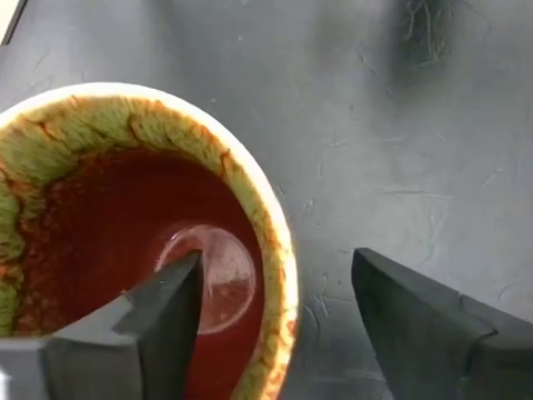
Q1. How far ahead, along the approach direction, is the mug at pixel (42, 218) from the gripper fingers in centimetres?
A1. 2.0 cm

Q2. Measure the sideways offset of the mug at pixel (42, 218) from the jaws. In centimetres, please.
A2. left: 8.2 cm

